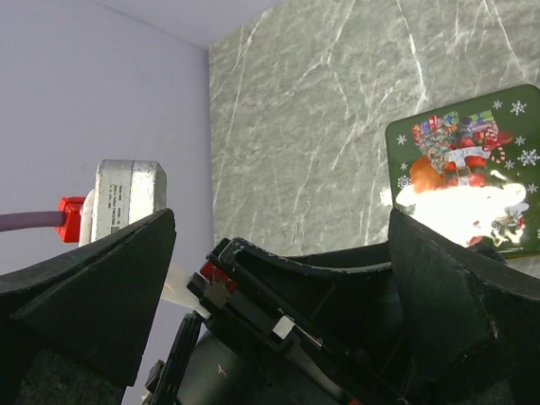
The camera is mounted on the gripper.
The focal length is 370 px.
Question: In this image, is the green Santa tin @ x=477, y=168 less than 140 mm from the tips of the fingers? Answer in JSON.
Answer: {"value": false}

